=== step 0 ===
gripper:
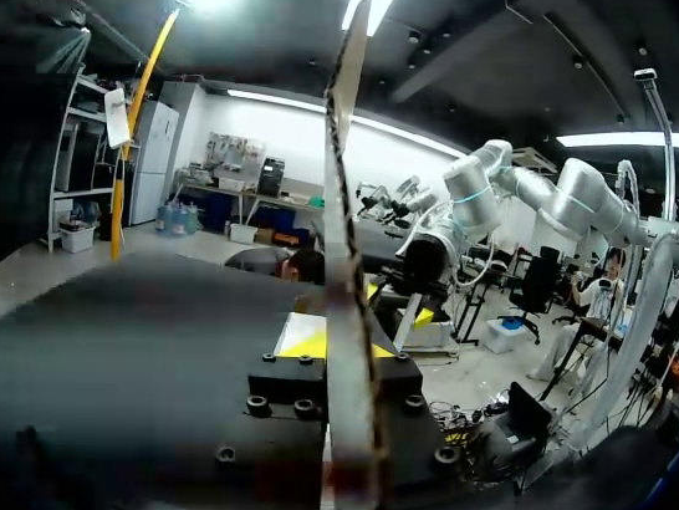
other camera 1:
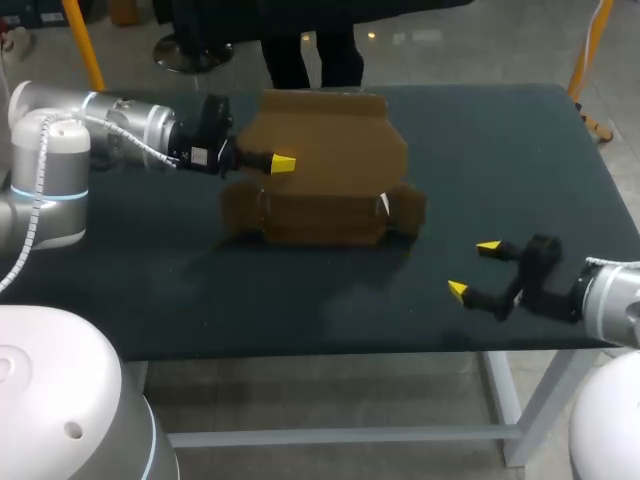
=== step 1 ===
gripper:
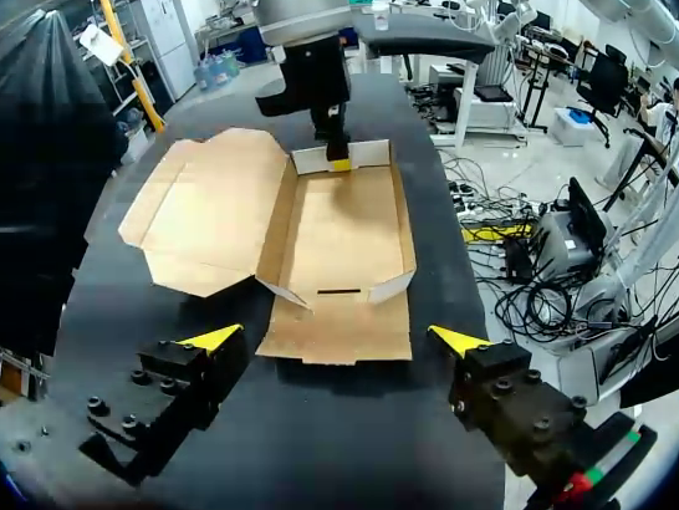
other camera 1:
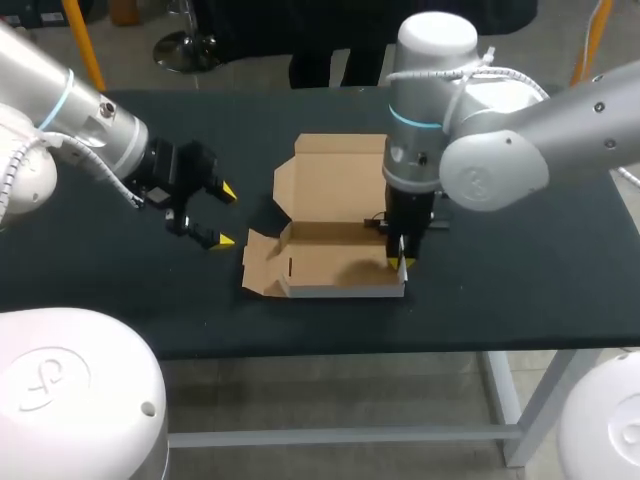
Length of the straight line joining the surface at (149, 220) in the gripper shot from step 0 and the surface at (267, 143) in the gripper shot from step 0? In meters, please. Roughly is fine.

2.6m

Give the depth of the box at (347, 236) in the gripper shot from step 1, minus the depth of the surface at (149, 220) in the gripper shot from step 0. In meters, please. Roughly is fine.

-3.2m

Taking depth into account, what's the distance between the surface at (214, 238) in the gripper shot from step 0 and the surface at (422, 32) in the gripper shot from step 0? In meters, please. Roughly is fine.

4.1m

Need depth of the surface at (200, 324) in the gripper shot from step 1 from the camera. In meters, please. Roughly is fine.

0.3m

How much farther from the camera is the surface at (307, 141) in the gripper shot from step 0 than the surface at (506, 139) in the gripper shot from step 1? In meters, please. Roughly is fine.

3.0m

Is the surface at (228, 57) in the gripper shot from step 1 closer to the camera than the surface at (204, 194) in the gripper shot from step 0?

yes

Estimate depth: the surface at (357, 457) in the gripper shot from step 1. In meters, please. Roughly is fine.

0.2m

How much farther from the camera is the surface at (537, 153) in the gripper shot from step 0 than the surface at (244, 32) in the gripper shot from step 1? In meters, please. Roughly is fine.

0.6m

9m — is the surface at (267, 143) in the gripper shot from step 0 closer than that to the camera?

yes

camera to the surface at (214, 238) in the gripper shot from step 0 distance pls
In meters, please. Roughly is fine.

3.7m

